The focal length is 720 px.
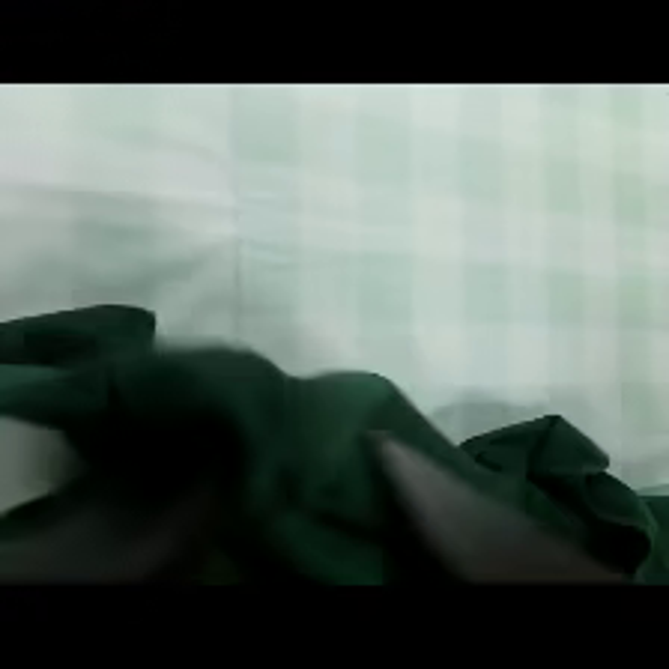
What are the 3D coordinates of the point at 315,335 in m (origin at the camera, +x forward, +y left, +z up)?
(0.379, -0.002, 0.005)

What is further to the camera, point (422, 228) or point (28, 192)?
point (422, 228)

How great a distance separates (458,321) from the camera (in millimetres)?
435

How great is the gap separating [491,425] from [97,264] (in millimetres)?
256

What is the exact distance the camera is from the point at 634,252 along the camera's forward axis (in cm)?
53.4

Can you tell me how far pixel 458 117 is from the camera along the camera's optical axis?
1.462ft

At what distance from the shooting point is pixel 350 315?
392 millimetres

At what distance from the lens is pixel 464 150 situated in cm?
44.7

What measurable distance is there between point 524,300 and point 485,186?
0.078 metres

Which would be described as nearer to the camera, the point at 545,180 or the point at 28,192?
the point at 28,192

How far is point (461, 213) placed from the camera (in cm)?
44.2

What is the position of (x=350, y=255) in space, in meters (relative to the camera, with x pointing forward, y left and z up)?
(0.395, -0.021, 0.050)

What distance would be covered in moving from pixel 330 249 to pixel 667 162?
33.4cm

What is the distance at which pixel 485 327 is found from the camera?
44.7 cm

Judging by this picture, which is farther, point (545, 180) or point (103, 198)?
point (545, 180)

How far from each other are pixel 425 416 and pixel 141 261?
7.32 inches

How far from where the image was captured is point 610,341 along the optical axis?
0.513 metres

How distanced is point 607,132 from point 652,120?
6.0 cm

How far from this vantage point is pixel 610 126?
527 mm

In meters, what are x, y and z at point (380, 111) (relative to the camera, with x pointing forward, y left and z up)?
(0.413, -0.040, 0.135)

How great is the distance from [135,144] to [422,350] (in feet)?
0.638
